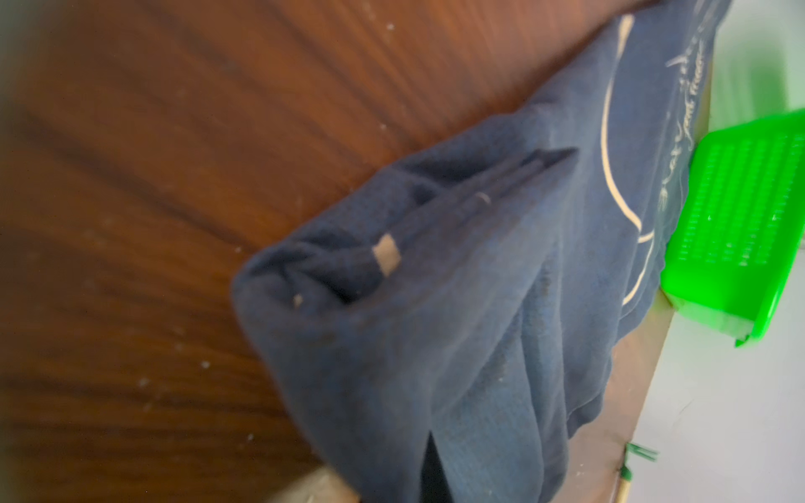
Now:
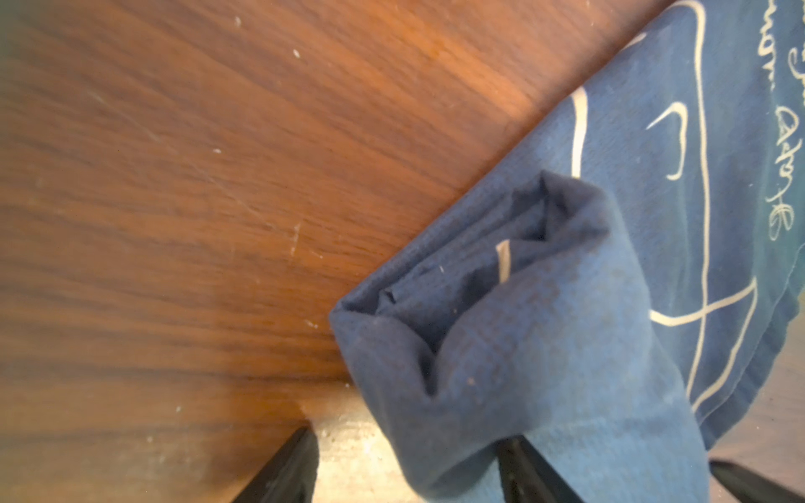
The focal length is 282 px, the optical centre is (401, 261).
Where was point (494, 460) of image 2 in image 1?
moved
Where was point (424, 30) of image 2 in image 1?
out of view
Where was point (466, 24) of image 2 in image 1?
out of view
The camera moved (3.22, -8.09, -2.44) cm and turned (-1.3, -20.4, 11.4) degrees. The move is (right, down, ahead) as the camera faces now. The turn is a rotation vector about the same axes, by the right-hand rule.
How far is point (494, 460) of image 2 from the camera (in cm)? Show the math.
In image 1: it moved, so can't triangulate
Depth by eye: about 8.9 cm
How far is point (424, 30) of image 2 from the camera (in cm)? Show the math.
In image 1: out of view, so can't triangulate
Depth by eye: about 9.3 cm
